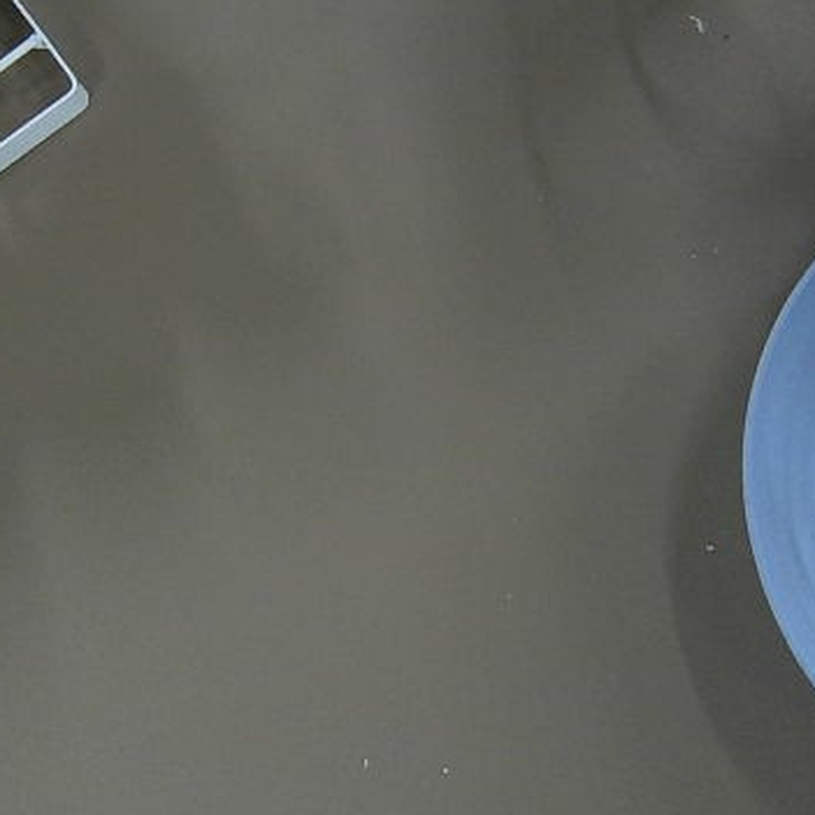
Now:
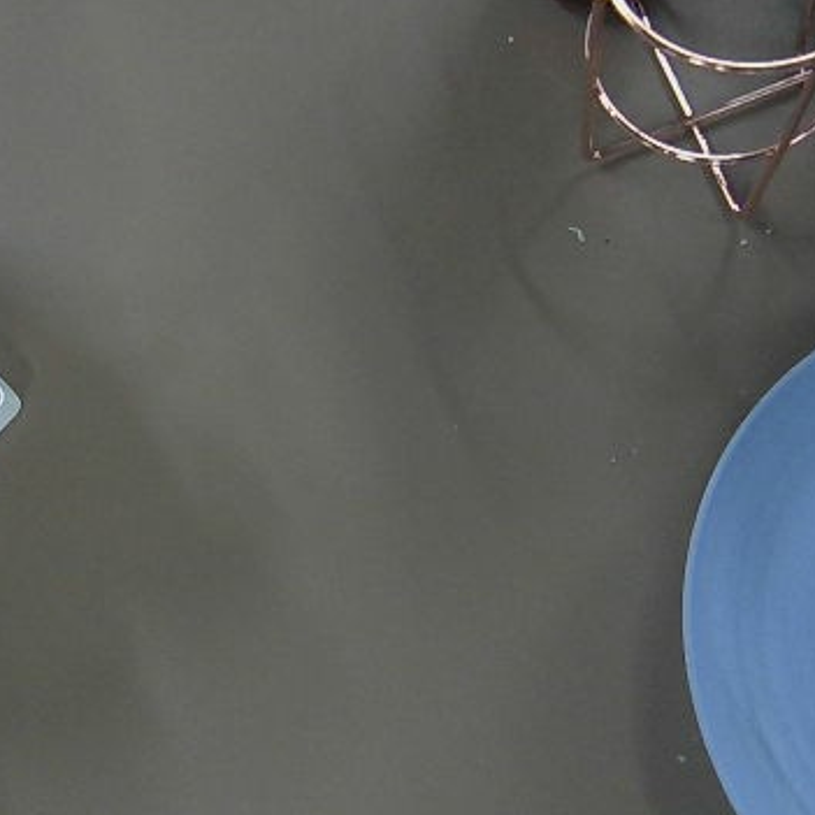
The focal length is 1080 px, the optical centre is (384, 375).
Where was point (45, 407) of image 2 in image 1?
[114, 107]
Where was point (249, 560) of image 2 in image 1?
[310, 296]
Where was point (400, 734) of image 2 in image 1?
[437, 486]
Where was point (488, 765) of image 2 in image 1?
[520, 527]
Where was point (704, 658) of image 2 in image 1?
[756, 454]
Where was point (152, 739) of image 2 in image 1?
[186, 454]
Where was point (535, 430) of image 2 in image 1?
[620, 214]
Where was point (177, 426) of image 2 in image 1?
[253, 149]
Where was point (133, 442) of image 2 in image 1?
[205, 158]
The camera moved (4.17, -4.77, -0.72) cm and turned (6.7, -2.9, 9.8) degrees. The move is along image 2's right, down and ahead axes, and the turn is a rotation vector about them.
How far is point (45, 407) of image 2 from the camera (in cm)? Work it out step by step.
Match in image 1: (114, 107)
Lens distortion: small
With the camera's turn undone = (114, 107) rotated by (-6.7, 2.9, -9.8) degrees = (146, 283)
Parallax in y = 283 - 407 = -124 px
Pixels from centre = 283 - 375 = -92 px
Depth = (focal length · move down - pixels from centre · move ahead) / parallax = (1080 · (-4.77) - (-92) · (-0.72)) / (-124) = (-5151.6 - 66.24) / (-124) = -5217.84 / (-124) = 42.1 cm
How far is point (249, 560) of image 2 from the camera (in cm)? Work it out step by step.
Match in image 1: (310, 296)
Lens distortion: small
With the camera's turn undone = (310, 296) rotated by (-6.7, 2.9, -9.8) degrees = (363, 431)
Parallax in y = 431 - 560 = -129 px
Pixels from centre = 431 - 375 = 56 px
Depth = (focal length · move down - pixels from centre · move ahead) / parallax = (1080 · (-4.77) - 56 · (-0.72)) / (-129) = (-5151.6 - (-40.32)) / (-129) = -5111.28 / (-129) = 39.6 cm
